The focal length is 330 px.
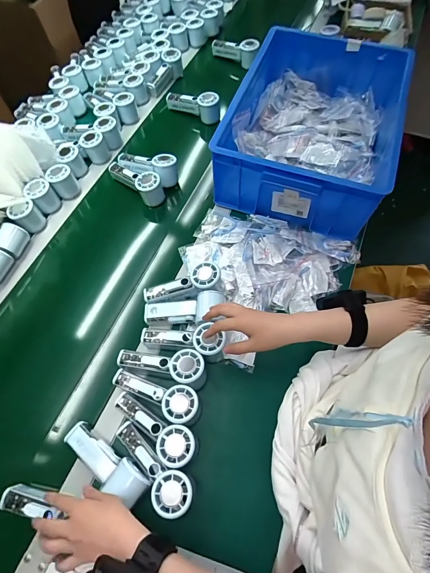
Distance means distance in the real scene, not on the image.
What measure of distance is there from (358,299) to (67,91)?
0.921 meters

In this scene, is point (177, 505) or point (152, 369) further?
point (152, 369)

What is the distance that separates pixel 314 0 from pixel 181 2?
506 millimetres

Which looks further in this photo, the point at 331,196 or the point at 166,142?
the point at 166,142

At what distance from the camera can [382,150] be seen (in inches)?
28.53

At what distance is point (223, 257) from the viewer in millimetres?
673

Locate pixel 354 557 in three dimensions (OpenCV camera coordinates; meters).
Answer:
(0.090, 0.175, 0.211)

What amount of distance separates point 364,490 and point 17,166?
0.815m

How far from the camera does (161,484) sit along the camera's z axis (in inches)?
18.39

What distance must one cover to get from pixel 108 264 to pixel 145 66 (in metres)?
0.581

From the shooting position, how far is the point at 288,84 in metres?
0.841

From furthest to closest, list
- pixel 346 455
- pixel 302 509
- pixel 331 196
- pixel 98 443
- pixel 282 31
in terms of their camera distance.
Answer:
pixel 282 31, pixel 331 196, pixel 98 443, pixel 302 509, pixel 346 455

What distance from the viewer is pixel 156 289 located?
0.627 m

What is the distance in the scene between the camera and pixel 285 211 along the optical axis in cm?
71.3

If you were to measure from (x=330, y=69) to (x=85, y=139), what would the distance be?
626mm

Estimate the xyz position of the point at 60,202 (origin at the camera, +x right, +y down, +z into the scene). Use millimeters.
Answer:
(-365, -198, 766)

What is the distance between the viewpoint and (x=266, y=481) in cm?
52.7

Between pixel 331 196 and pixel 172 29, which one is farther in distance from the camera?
pixel 172 29

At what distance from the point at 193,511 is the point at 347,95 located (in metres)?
0.955

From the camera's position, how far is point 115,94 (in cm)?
89.6

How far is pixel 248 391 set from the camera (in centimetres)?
58.1

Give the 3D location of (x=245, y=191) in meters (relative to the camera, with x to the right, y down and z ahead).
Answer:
(0.068, -0.212, 0.729)

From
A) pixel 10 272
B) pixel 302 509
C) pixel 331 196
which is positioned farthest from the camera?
pixel 10 272
